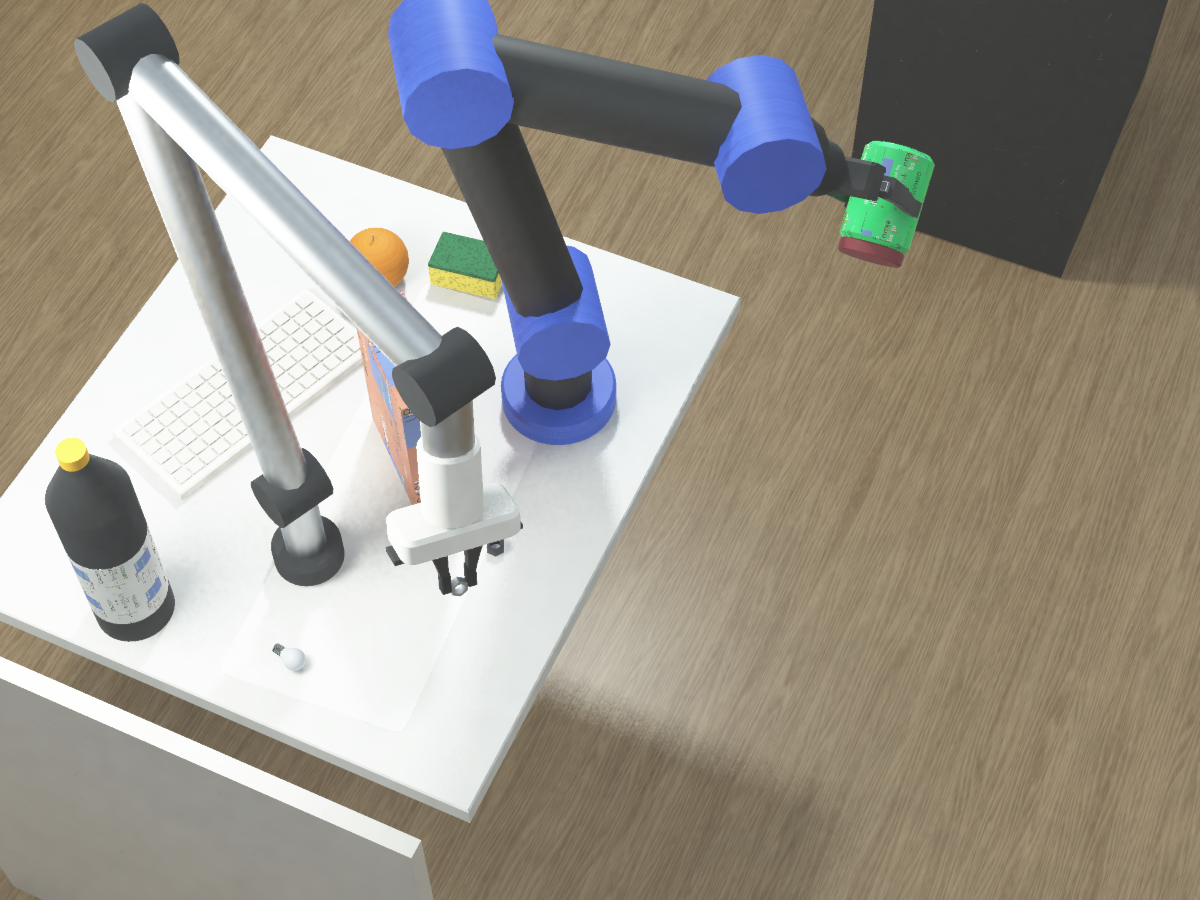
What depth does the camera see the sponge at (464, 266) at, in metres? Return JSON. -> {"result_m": 2.38}
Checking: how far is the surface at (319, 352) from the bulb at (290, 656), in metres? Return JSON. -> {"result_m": 0.42}
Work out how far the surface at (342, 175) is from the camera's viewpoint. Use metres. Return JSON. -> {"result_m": 2.52}
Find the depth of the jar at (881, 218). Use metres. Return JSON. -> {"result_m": 2.10}
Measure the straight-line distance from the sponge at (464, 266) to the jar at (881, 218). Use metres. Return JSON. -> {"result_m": 0.55}
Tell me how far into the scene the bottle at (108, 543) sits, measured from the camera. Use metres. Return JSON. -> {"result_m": 1.98}
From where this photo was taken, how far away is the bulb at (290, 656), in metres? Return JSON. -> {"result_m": 2.10}
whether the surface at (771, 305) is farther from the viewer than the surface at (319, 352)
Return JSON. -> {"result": true}
